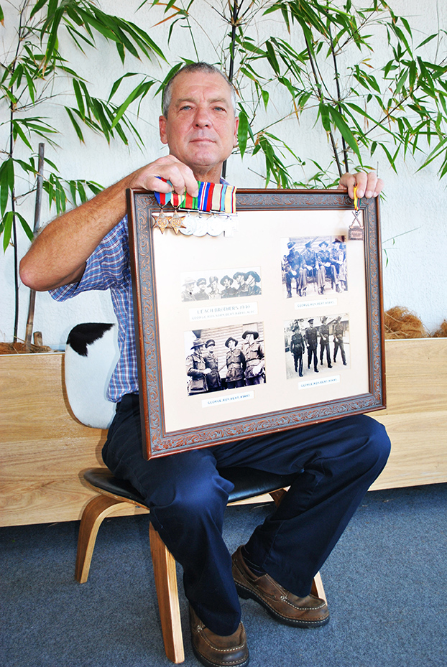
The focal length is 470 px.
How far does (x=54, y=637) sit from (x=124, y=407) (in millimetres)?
541

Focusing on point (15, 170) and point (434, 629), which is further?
point (15, 170)

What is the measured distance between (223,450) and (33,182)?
4.93 ft

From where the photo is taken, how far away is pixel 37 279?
977 mm

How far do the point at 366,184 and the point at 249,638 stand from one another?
1.05 m

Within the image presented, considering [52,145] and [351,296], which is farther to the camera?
[52,145]

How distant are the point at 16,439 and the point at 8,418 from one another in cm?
7

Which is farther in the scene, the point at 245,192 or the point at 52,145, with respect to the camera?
the point at 52,145

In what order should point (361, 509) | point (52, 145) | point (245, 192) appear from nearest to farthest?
point (245, 192)
point (361, 509)
point (52, 145)

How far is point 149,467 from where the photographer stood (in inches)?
37.2

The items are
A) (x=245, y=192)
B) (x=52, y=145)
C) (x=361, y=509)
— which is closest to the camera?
(x=245, y=192)

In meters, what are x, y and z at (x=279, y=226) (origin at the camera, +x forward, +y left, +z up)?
(0.98, -0.12, 0.22)

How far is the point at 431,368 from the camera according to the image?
1.61m

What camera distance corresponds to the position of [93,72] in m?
2.03

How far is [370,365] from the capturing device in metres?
1.10

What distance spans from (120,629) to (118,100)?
1.96 m

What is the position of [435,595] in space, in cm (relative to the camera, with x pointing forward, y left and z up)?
(119, -53, -65)

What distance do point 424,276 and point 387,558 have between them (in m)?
1.56

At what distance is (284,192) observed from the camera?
3.20 feet

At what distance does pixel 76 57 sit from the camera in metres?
2.01

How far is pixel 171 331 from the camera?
88 cm

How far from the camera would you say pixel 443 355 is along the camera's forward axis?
5.32ft

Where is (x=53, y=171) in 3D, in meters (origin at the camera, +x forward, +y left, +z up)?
(2.07, 0.74, 0.71)
